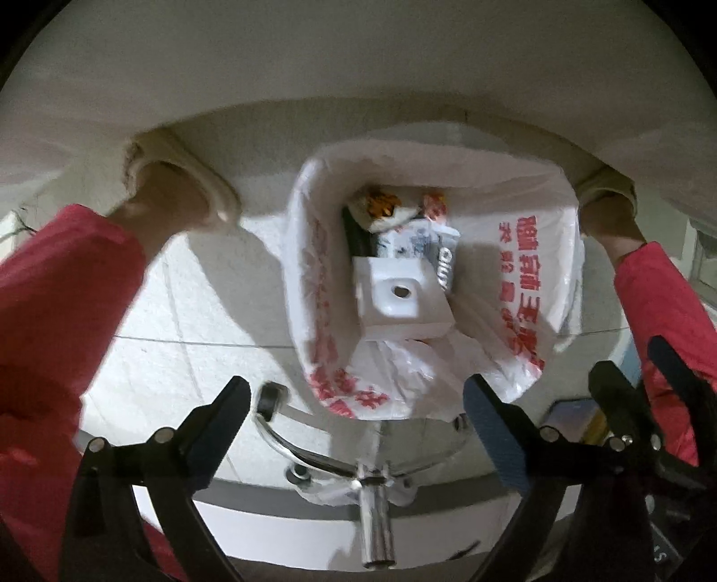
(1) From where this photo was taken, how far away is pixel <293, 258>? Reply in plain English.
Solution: The distance from the camera to pixel <293, 258> is 16.9 cm.
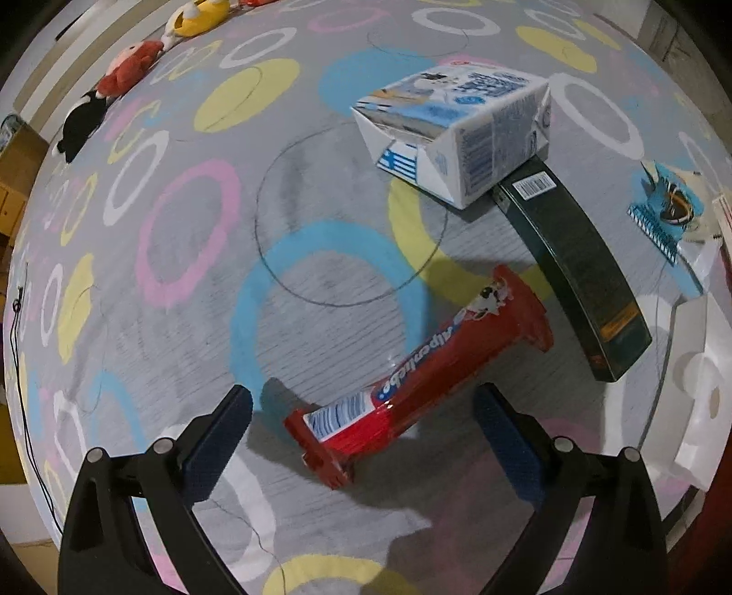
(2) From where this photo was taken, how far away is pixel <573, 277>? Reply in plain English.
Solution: The distance from the camera to pixel <573, 277> is 9.5 cm.
